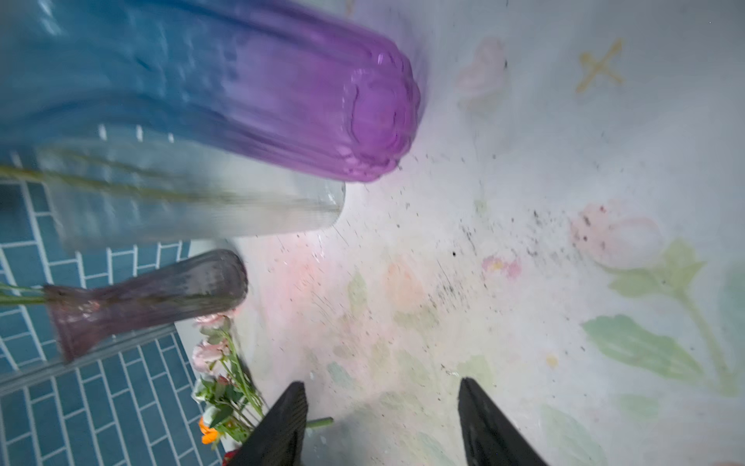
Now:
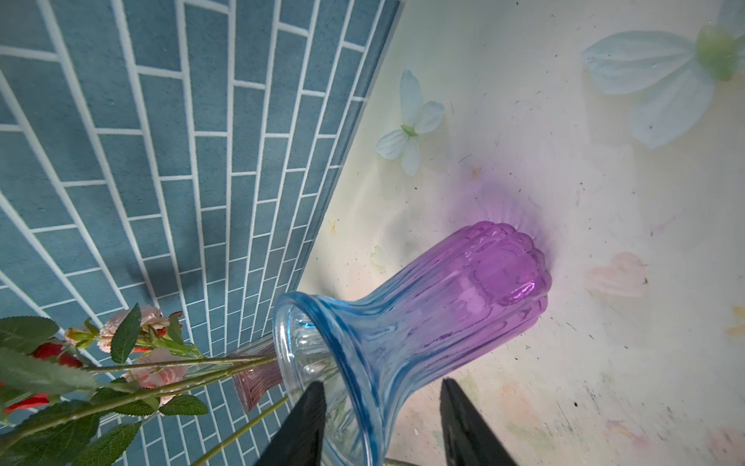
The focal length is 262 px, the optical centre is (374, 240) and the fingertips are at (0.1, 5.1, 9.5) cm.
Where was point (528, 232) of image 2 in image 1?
[407, 51]
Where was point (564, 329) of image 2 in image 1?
[439, 164]
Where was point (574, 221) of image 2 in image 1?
[440, 22]
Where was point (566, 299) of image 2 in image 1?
[439, 124]
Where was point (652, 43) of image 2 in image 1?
out of view
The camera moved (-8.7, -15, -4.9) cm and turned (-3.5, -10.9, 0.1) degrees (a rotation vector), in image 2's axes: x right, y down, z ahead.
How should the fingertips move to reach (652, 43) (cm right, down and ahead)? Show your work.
In image 1: out of view, so can't triangulate
Depth ≈ 17.6 cm
Right of the camera ≈ 18.6 cm
Down from the camera ≈ -12.4 cm
Offset = (right, down, depth) − fingertips = (18.6, -12.4, 17.6) − (0.1, 5.1, 9.5) = (18.5, -17.5, 8.1) cm
If I closed now, would that point be between the fingertips? no
